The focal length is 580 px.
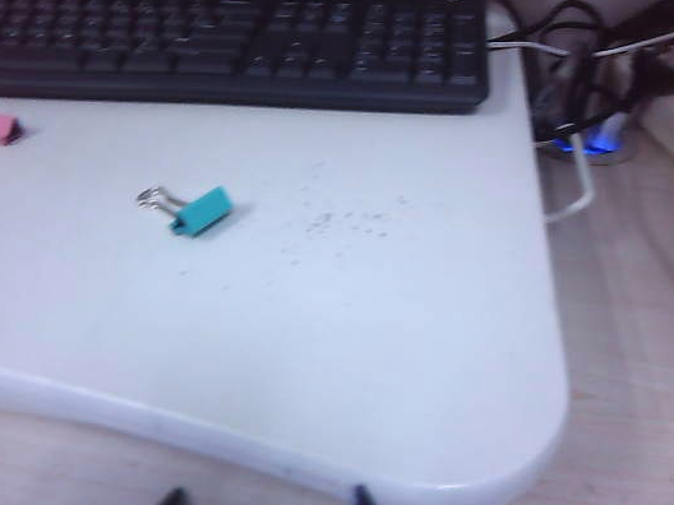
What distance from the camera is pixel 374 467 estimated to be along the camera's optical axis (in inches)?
6.81

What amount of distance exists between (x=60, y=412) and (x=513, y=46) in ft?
1.236

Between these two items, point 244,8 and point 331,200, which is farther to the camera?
point 244,8

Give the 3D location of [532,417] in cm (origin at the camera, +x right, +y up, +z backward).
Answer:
(6.3, -5.3, -18.6)

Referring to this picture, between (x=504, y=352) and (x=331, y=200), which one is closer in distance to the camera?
(x=504, y=352)

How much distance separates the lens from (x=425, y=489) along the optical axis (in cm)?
16.8

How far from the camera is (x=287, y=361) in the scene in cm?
20.4

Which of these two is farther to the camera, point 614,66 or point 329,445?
point 614,66

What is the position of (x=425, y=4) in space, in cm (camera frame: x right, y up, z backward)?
(6.1, 17.1, -40.7)

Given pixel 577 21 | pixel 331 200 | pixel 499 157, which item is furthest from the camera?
pixel 577 21

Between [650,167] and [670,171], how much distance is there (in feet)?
0.043

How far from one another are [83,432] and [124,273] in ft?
0.232

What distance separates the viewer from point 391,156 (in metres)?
0.313

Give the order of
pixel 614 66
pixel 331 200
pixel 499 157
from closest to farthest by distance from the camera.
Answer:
pixel 331 200 < pixel 499 157 < pixel 614 66

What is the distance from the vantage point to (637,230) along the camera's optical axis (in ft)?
1.161

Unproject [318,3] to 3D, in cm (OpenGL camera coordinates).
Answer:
(-1.3, 17.4, -41.2)

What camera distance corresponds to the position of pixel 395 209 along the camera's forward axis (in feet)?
0.899

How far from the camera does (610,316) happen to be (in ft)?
0.981

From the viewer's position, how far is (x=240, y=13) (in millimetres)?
402

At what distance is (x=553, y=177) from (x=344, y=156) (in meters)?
0.166

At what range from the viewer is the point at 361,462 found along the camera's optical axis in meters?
0.174

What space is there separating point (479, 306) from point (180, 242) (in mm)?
131

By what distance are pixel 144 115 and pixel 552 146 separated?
271 mm
